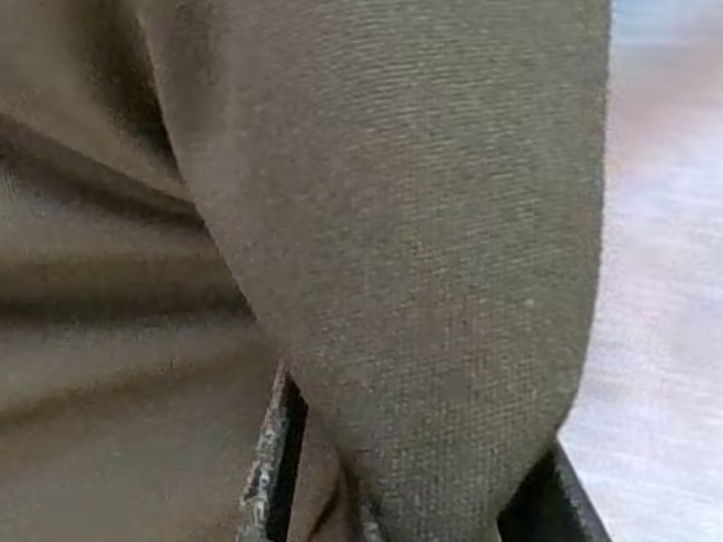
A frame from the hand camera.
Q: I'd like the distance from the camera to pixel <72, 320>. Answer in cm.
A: 15.2 cm
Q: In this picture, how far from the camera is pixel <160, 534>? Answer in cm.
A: 15.4 cm
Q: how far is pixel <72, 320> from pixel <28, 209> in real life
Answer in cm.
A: 2.1 cm
